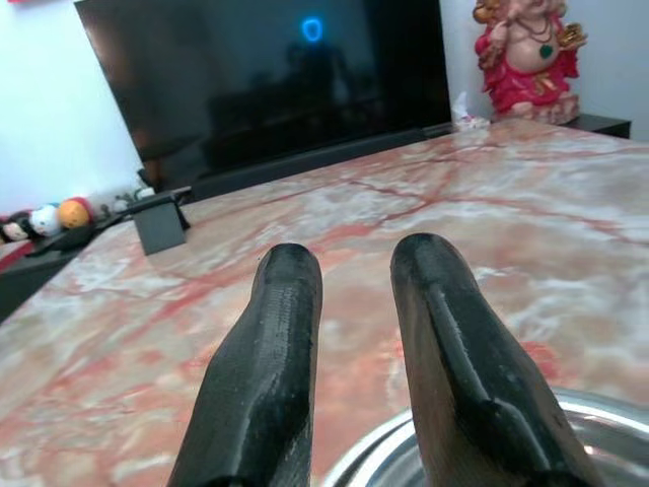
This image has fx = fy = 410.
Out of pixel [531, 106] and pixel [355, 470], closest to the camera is pixel [355, 470].
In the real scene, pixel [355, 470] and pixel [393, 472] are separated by 18 mm, point to point.
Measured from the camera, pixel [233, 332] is 73 mm away.
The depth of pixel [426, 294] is 77 mm.
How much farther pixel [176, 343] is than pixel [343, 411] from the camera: 118 mm.
